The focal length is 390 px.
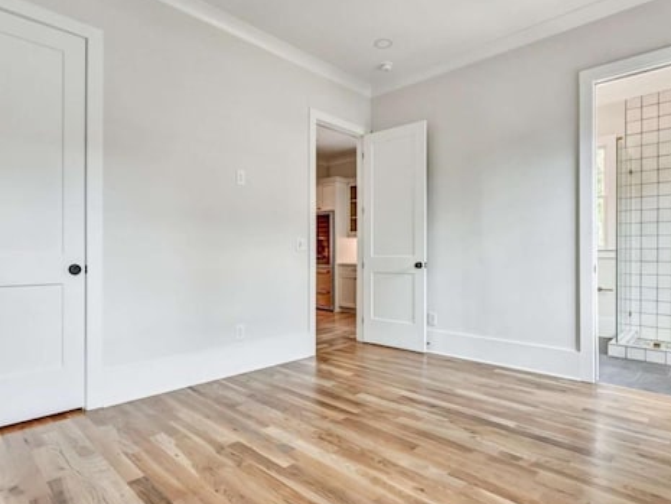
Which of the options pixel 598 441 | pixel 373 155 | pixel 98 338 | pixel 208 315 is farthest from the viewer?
pixel 373 155

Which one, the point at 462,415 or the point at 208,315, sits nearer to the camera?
the point at 462,415

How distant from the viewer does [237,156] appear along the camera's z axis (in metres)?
3.41

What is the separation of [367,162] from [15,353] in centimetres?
359

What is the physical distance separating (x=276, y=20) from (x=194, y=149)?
131 centimetres

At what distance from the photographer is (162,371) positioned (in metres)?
2.90

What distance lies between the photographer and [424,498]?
5.39 ft

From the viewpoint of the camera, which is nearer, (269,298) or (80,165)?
(80,165)

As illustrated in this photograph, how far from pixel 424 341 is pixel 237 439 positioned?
7.91 ft

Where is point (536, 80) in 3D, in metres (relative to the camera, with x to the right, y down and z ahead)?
(1.78, -1.52, 3.50)

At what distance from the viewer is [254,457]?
6.52 feet

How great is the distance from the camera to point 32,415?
238cm

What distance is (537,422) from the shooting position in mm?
2418

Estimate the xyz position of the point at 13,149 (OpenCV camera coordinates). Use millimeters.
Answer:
(-1894, -603, 2317)

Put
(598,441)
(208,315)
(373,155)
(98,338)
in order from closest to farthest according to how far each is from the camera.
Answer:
1. (598,441)
2. (98,338)
3. (208,315)
4. (373,155)

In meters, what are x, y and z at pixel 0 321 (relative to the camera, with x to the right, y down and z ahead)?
(-1.95, 0.40, 2.29)

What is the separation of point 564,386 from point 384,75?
3.51 meters

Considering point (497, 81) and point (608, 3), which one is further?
point (497, 81)

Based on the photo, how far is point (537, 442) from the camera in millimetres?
2151

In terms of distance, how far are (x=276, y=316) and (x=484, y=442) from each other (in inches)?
83.7

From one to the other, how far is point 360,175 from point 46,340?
3.37 meters

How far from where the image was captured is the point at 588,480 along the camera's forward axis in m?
1.79

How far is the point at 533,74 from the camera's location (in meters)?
3.51
